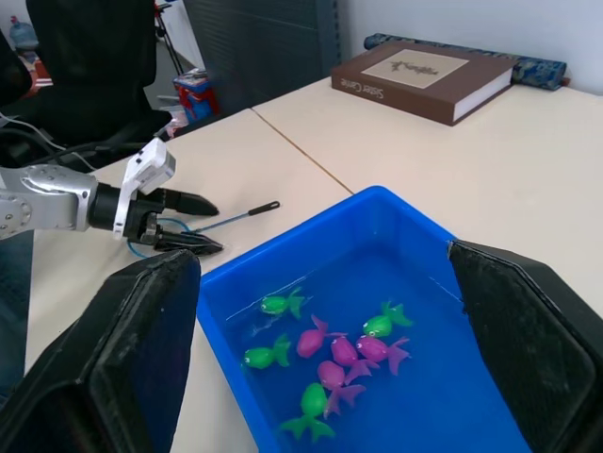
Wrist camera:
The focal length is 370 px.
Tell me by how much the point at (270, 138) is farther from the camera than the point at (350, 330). 30.6cm
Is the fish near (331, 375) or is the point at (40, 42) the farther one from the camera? the point at (40, 42)
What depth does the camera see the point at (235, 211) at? 46.7cm
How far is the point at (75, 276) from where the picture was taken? 42.3cm
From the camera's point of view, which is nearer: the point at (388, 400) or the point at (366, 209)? the point at (388, 400)
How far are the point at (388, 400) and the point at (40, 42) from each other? 125.8cm
